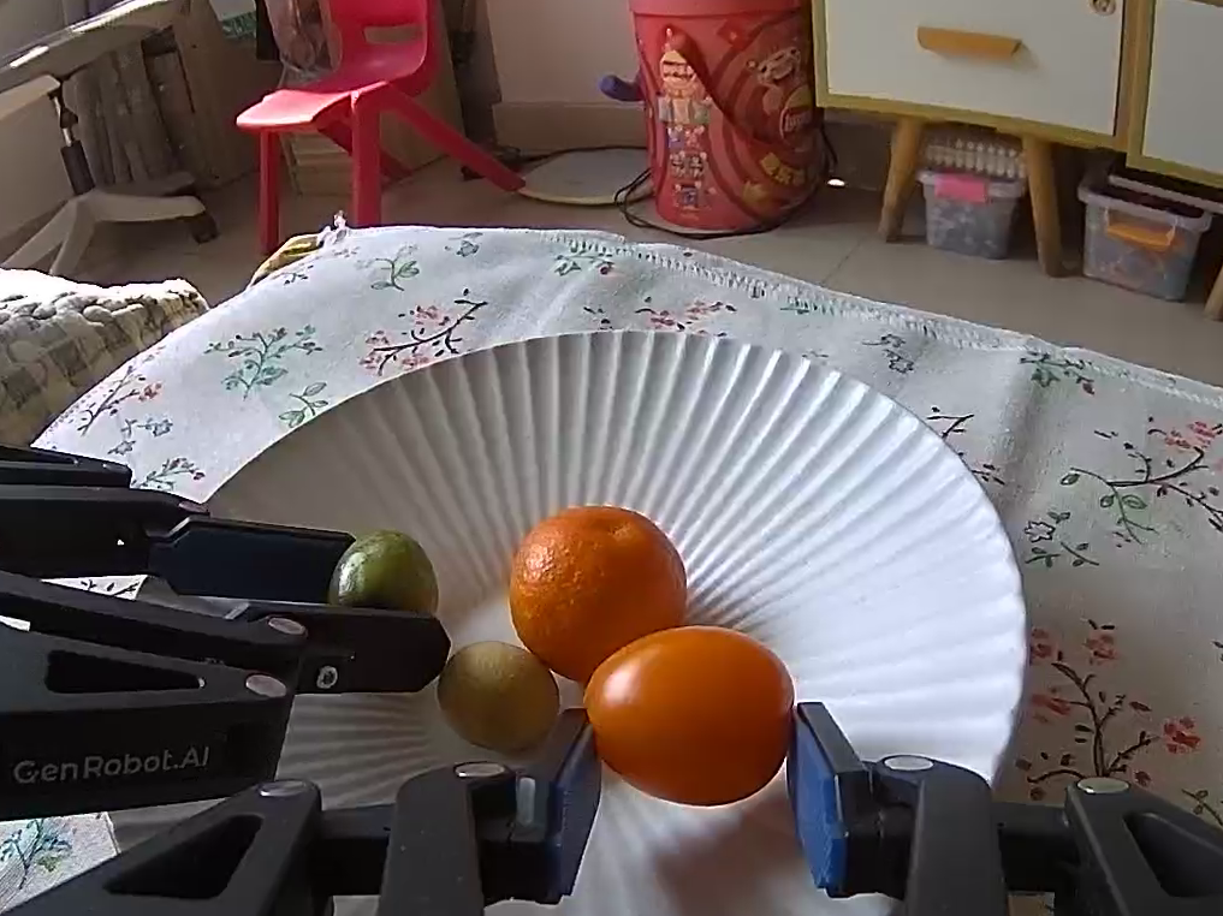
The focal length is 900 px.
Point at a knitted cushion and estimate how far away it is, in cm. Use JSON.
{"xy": [1, 352], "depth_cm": 34.7}
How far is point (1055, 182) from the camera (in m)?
0.979
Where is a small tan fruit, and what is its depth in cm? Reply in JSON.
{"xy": [498, 696], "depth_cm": 18.7}
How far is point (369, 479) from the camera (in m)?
0.245
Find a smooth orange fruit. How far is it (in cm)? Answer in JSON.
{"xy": [689, 712], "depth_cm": 13.3}
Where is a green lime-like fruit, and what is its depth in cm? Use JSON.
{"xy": [379, 574], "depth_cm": 19.5}
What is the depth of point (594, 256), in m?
0.371
